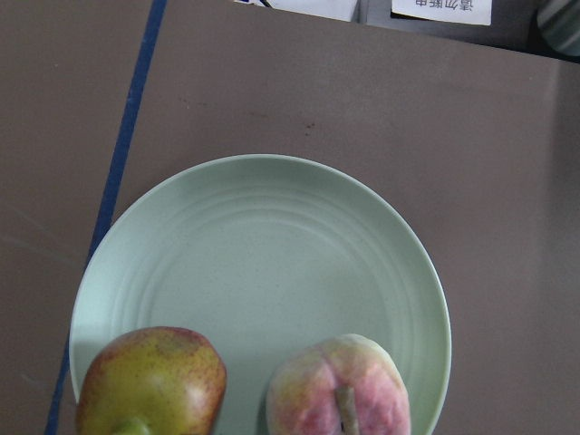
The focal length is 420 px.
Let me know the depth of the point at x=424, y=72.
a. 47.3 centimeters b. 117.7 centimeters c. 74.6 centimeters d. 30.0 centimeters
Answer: d
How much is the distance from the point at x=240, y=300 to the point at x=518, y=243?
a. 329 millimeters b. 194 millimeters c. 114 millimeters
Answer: b
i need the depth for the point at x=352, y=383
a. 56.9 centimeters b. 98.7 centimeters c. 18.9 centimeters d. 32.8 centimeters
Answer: c
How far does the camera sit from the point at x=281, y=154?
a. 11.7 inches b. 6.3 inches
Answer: a
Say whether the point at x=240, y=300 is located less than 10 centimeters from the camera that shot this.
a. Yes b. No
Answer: b
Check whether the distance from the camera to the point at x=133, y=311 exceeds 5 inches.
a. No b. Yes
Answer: b
